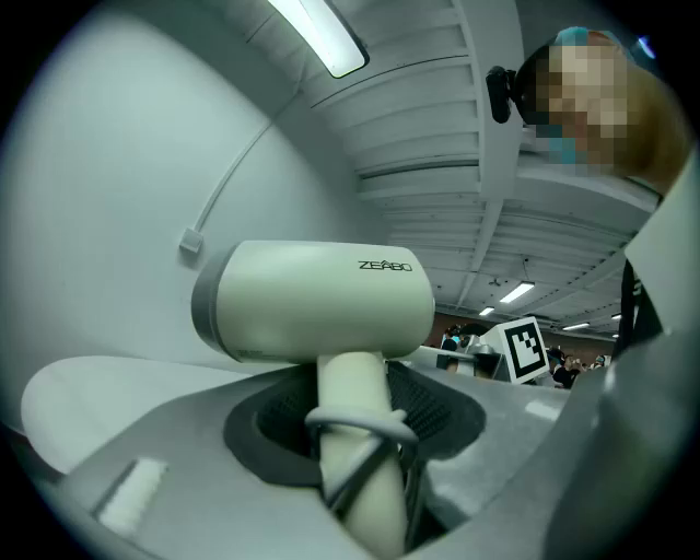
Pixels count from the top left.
the barrel at pixel 318,302 camera range: 8.5cm.
depth to pixel 260,308: 8.0cm.
range pixel 482,155 to the barrel at pixel 318,302: 140.1cm.
pixel 313,171 vs pixel 478,256 farther: Pixel 478,256.
